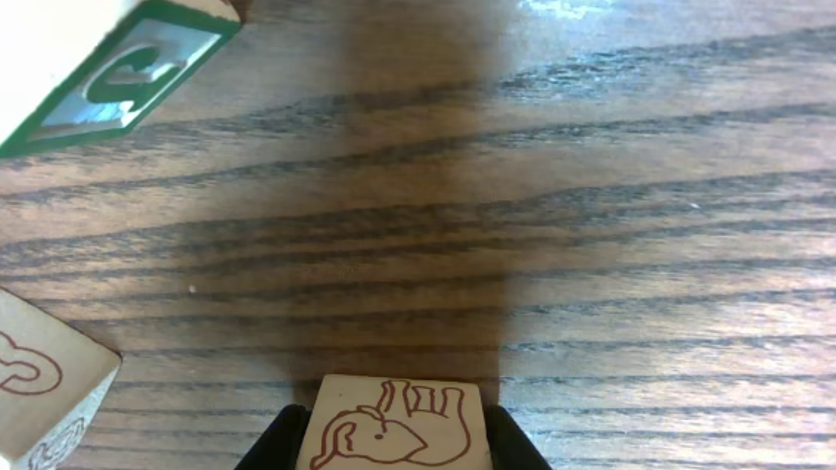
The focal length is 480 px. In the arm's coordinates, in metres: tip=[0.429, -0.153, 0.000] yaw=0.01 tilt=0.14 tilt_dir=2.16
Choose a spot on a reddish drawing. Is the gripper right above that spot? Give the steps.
Reddish drawing: pixel (385, 432)
Where the gripper would land: (379, 417)
Error right in the picture ≈ 0.002 m
Error up in the picture ≈ 0.011 m, after correcting for the viewing angle (in raw pixels, the point is below the landing spot)
Picture right, in the arm's axes = (cos(yaw), sin(yaw)) = (cos(0.01), sin(0.01)) = (1.000, 0.010)
Picture up, in the arm's axes = (-sin(yaw), cos(yaw)) = (-0.010, 1.000)
Move = error right * picture right + error up * picture up = 0.002 * (1.000, 0.010) + 0.011 * (-0.010, 1.000) = (0.002, 0.011) m
New position = tip + move = (0.429, -0.153) + (0.002, 0.011) = (0.431, -0.142) m
Length of the move = sqrt(0.002^2 + 0.011^2) = 0.011 m
Lined up (within 0.02 m)? 0.011 < 0.02, so yes
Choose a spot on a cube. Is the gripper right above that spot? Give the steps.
Cube: pixel (395, 461)
Where the gripper would land: (379, 417)
Error right in the picture ≈ 0.004 m
Error up in the picture ≈ 0.010 m, after correcting for the viewing angle (in raw pixels, the point is below the landing spot)
Picture right, in the arm's axes = (cos(yaw), sin(yaw)) = (cos(0.01), sin(0.01)) = (1.000, 0.010)
Picture up, in the arm's axes = (-sin(yaw), cos(yaw)) = (-0.010, 1.000)
Move = error right * picture right + error up * picture up = 0.004 * (1.000, 0.010) + 0.010 * (-0.010, 1.000) = (0.004, 0.010) m
New position = tip + move = (0.429, -0.153) + (0.004, 0.010) = (0.433, -0.143) m
Length of the move = sqrt(0.004^2 + 0.010^2) = 0.011 m
Lined up (within 0.02 m)? 0.011 < 0.02, so yes
